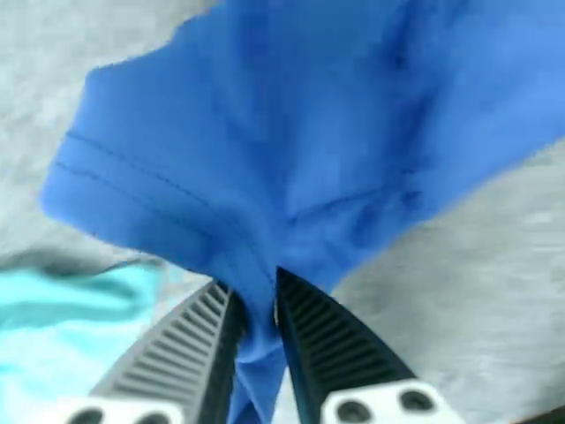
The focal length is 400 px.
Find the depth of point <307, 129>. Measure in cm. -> 18.4
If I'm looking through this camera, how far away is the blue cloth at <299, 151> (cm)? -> 18.7
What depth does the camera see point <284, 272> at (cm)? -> 13.1
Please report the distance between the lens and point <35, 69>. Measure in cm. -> 18.9
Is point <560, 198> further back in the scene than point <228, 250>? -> yes
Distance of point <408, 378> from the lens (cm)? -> 8.2
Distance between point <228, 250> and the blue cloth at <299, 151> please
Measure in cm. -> 8.3
